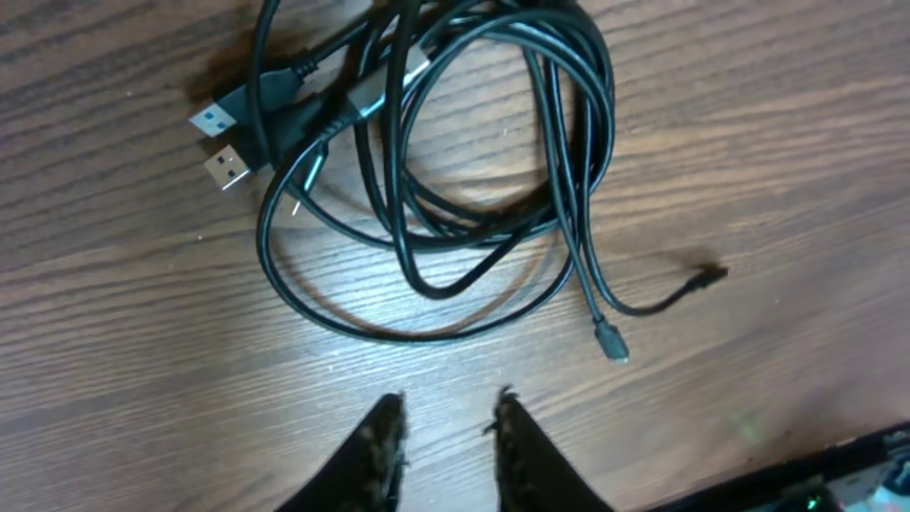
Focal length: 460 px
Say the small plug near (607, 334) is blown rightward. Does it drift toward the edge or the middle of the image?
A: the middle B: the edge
B

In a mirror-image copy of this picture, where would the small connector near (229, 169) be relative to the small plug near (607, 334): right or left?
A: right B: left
A

